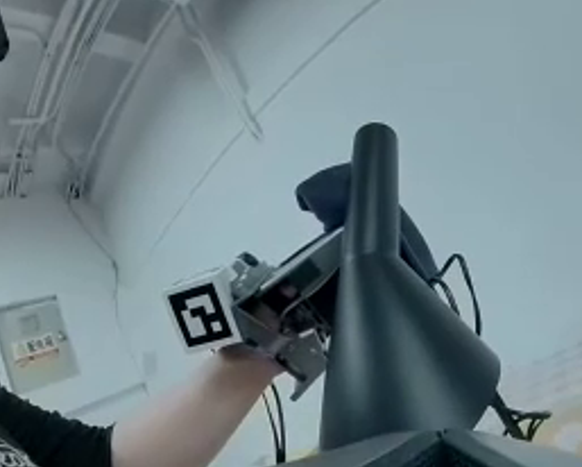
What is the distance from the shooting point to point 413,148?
1.083 m

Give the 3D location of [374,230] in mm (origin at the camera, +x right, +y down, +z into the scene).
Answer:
(61, -3, 253)

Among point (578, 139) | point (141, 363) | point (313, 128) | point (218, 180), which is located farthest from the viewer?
point (141, 363)

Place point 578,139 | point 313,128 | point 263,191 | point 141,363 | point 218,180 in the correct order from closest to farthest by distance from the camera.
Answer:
1. point 578,139
2. point 313,128
3. point 263,191
4. point 218,180
5. point 141,363

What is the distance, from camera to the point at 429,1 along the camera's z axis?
1.036m

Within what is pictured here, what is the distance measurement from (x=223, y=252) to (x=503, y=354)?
1.363 m

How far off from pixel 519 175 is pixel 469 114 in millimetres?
260

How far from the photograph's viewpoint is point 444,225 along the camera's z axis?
1009mm

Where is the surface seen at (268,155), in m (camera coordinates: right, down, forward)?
(-0.105, -0.337, 1.553)

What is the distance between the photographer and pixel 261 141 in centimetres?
158.1

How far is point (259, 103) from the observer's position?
1.604 m

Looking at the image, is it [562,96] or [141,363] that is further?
[141,363]

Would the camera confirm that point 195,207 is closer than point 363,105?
No

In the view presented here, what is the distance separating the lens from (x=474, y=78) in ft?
3.058

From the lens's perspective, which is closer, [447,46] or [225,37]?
[447,46]

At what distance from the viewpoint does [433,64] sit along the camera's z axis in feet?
3.372

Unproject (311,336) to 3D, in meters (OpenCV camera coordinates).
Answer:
(0.016, 0.101, 0.336)

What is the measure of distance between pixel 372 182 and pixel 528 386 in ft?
2.492

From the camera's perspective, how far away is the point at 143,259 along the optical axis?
235.9 cm

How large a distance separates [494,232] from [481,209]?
0.275ft

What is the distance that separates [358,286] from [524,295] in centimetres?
88.1

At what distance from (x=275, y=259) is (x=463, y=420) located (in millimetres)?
1398

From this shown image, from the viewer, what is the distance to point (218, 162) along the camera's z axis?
70.22 inches
